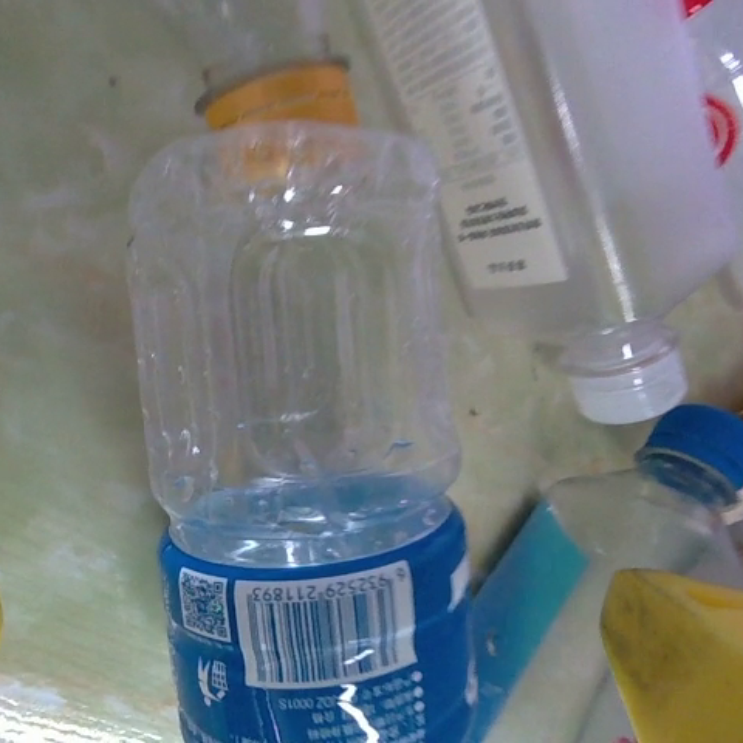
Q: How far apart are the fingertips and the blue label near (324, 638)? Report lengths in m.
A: 0.016
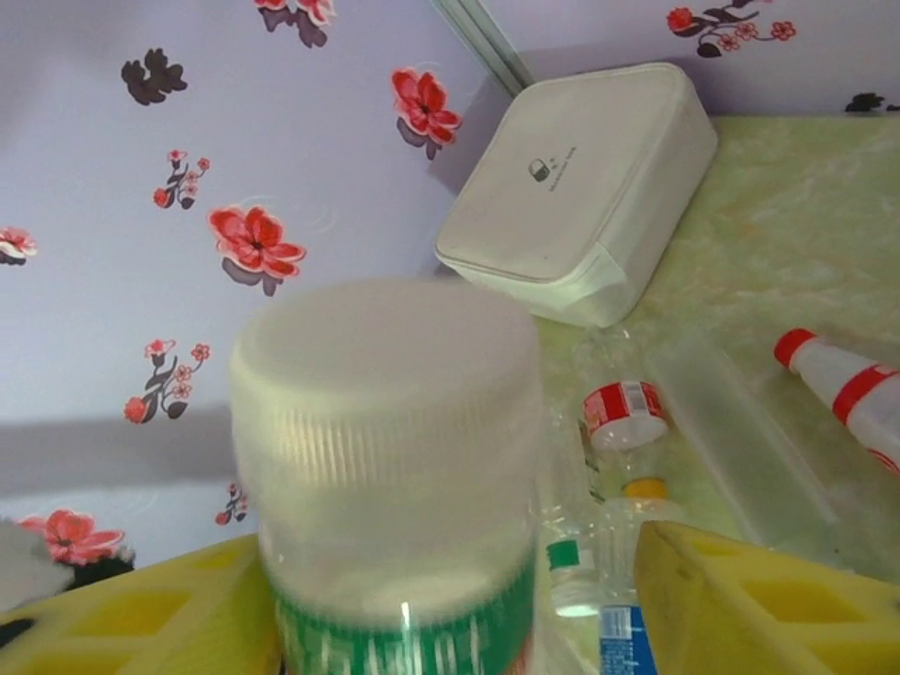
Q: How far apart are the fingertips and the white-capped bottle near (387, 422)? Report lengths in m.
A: 0.044
